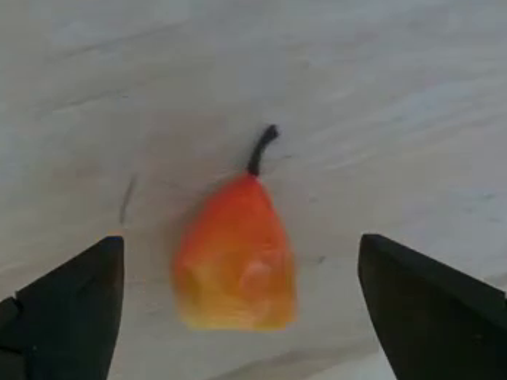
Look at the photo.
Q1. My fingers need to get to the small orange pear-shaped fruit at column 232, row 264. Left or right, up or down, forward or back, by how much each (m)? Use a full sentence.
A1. For the jaws to reach the small orange pear-shaped fruit at column 232, row 264, they need to travel 0.002 meters left, 0.000 meters down and 0.005 meters back.

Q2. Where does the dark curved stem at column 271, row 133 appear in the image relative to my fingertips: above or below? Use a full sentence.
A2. The dark curved stem at column 271, row 133 appears above the fingertips in the image.

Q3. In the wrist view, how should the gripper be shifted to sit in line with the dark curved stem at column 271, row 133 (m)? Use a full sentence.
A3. The alignment correction needed for the dark curved stem at column 271, row 133 in the gripper's frame is 0.010 meters right and 0.022 meters up.

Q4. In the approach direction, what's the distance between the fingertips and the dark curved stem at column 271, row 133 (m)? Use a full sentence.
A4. Along where the gripper points, the separation between its tips and the dark curved stem at column 271, row 133 is 0.025 meters.

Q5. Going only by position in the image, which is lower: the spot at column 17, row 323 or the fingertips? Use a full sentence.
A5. In the image, the spot at column 17, row 323 appears lower than the fingertips.

